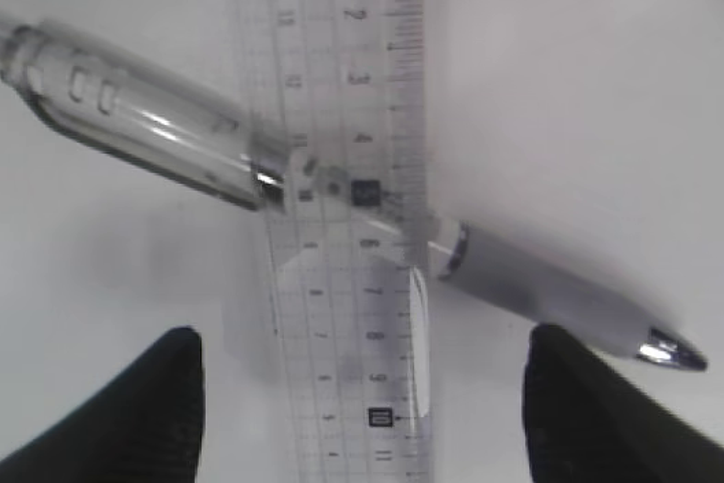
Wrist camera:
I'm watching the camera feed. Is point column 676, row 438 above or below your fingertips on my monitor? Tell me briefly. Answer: Point column 676, row 438 appears below the fingertips in the frame.
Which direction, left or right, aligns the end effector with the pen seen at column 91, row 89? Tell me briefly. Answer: It's left for the pen seen at column 91, row 89.
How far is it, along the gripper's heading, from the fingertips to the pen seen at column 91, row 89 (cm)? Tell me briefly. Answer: The pen seen at column 91, row 89: 0.7 centimeters.
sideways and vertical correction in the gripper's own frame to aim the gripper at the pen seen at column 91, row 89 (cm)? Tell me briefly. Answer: It's 4.5 centimeters to the left and 5.0 centimeters up.
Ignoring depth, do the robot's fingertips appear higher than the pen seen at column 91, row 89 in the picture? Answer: No.
